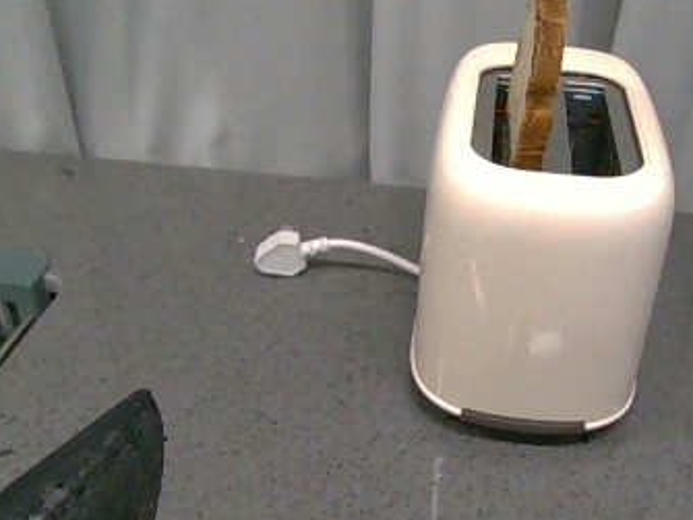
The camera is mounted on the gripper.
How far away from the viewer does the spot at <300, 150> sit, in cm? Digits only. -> 75.6
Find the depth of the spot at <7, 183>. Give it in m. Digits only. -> 0.760
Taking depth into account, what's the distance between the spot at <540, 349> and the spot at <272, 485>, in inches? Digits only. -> 6.5
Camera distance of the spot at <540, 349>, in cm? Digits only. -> 43.6
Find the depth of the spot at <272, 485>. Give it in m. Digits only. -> 0.457
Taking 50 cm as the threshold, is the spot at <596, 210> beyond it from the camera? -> no
